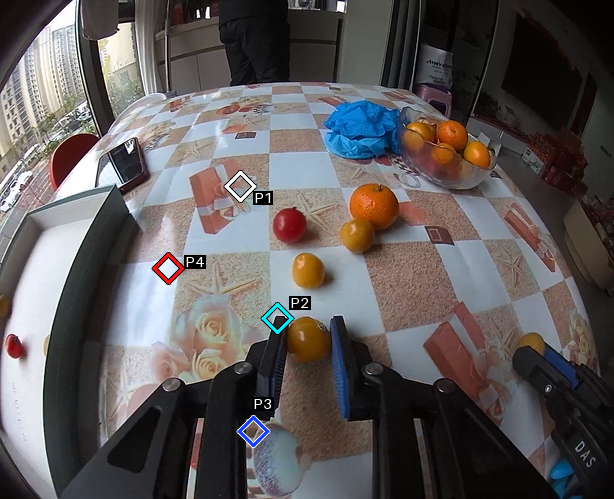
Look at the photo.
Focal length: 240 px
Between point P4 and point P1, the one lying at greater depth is point P1.
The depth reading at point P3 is 9.5 cm.
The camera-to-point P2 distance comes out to 11.6 cm.
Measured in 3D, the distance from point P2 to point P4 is 9.2 cm.
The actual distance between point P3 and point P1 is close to 18.7 cm.
